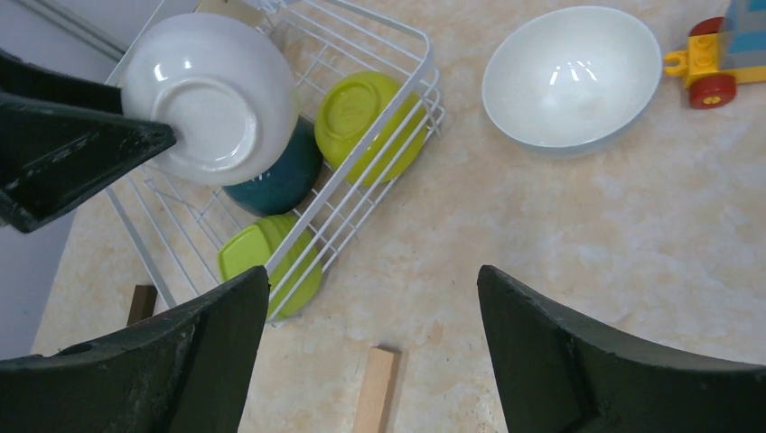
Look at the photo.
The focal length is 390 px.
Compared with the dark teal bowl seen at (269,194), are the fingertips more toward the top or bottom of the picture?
Bottom.
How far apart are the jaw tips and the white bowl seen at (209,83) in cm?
14.8 cm.
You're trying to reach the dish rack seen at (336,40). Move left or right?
Left.
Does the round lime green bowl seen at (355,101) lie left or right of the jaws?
Left.
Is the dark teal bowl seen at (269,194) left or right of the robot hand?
Left.
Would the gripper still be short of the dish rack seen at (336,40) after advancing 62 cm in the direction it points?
No.
